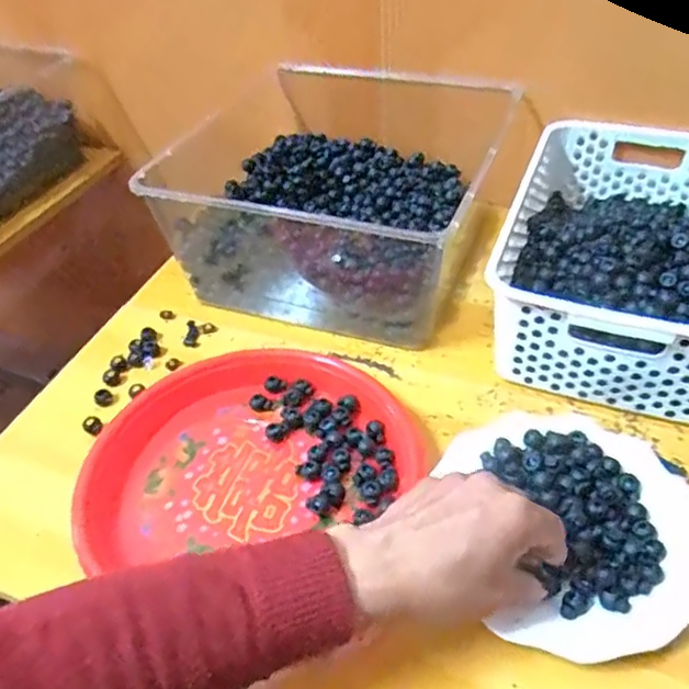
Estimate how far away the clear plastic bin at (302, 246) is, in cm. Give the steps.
Opposite edges: (130, 178), (485, 178)
Actual size ≈ 37.4 cm
Size in pixels = 485 − 130 = 355 px
Focal length ≈ 670 px
Distance = focal length × actual size ÷ size in pixels = 670 × 37.4 ÷ 355 = 70.6 cm
